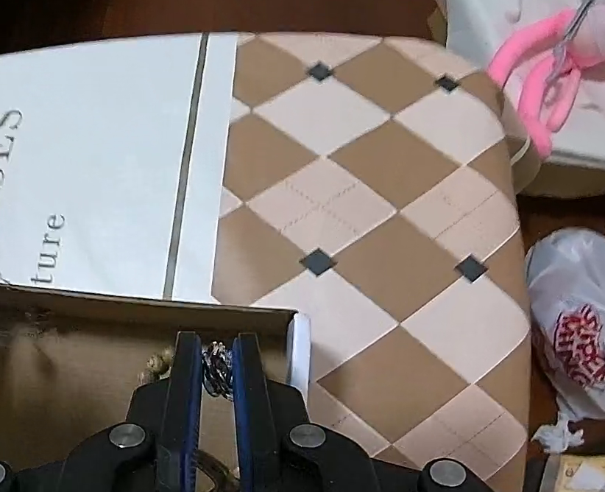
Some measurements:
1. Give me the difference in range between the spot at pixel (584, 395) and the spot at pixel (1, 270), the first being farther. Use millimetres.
305 millimetres
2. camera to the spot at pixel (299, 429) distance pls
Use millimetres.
84 millimetres
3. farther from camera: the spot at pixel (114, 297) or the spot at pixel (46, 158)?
The spot at pixel (46, 158)
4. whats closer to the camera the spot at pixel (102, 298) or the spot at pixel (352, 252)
The spot at pixel (102, 298)
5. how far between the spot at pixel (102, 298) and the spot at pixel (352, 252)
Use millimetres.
128 millimetres
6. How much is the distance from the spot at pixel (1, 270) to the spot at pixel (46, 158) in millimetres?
76 millimetres
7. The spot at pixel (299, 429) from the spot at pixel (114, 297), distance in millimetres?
100 millimetres
